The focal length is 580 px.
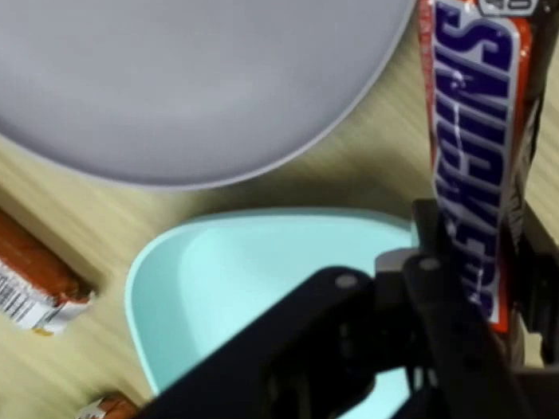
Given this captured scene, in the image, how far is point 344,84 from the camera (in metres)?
0.241

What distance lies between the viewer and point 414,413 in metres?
0.085

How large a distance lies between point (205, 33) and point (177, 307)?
156mm

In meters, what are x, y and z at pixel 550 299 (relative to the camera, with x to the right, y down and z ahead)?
(0.058, 0.020, 0.120)

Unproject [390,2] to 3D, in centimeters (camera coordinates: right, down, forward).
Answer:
(4.3, -8.1, 22.0)

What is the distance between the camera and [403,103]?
248 mm

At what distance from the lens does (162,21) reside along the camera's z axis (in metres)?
0.261

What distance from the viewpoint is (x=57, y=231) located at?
13.66 inches

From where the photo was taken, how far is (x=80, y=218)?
33.7 cm

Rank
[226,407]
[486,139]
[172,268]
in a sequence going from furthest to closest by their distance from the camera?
[172,268] → [486,139] → [226,407]

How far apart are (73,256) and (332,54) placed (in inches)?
7.85

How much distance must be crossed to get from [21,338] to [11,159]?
13.2 centimetres

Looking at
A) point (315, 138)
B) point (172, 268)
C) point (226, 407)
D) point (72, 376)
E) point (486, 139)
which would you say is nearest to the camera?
point (226, 407)

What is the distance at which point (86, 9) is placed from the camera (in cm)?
26.9

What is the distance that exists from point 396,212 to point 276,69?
8.8 centimetres

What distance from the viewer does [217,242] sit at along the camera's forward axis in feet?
1.031

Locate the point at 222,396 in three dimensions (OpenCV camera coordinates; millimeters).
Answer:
(-8, 28, 92)

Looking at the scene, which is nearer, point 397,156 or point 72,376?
point 397,156

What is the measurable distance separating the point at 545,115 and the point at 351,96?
83 millimetres

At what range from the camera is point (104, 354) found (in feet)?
1.272

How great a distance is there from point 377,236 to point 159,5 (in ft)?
0.473

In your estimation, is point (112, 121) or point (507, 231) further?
point (112, 121)

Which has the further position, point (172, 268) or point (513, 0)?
point (172, 268)
